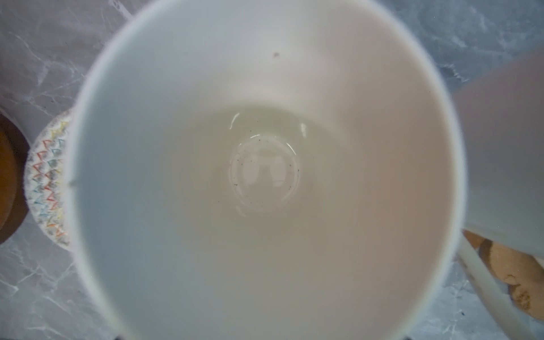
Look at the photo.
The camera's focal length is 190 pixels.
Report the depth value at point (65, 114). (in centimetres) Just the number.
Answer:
14
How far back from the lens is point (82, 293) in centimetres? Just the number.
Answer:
14
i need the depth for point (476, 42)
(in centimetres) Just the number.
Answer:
16
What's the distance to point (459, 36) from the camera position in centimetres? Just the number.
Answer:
16
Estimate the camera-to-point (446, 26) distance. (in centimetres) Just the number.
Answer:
16
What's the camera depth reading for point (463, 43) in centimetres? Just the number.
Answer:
16
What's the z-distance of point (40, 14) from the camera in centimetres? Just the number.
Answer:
15
